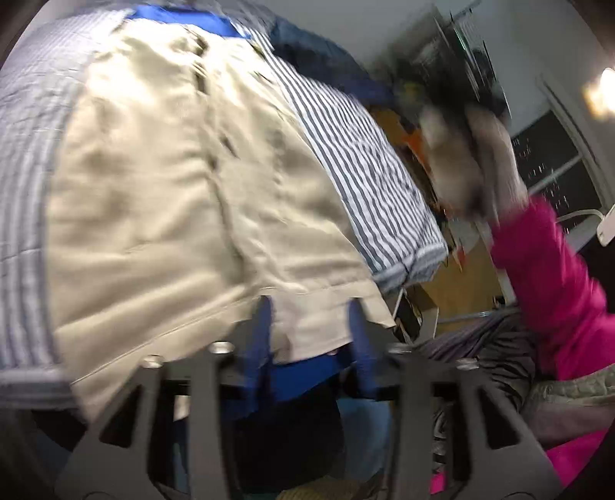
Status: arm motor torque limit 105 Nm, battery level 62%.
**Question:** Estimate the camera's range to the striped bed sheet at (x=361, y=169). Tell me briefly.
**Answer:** Estimated at 41 centimeters.

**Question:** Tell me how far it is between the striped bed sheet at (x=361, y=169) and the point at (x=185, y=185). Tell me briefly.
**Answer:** About 32 centimeters apart.

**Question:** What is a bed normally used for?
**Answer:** A bed is normally used for sleeping or resting.

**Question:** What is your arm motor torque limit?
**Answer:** 105 Nm

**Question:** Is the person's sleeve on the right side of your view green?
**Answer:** No, the sleeve on the right is bright pink.

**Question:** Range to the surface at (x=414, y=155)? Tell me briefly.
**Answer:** 181 centimeters.

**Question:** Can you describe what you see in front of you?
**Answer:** A beige garment is spread out on striped bedding beyond my dark gripper, with a person's pink-sleeved arm on the right and a cluttered room behind.

